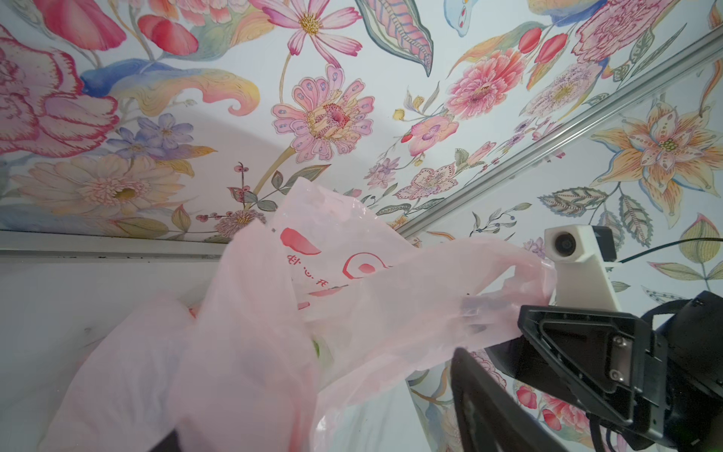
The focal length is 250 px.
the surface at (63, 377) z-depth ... 10.1 in.
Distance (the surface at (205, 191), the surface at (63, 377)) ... 9.2 in.
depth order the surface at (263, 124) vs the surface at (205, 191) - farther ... The surface at (205, 191).
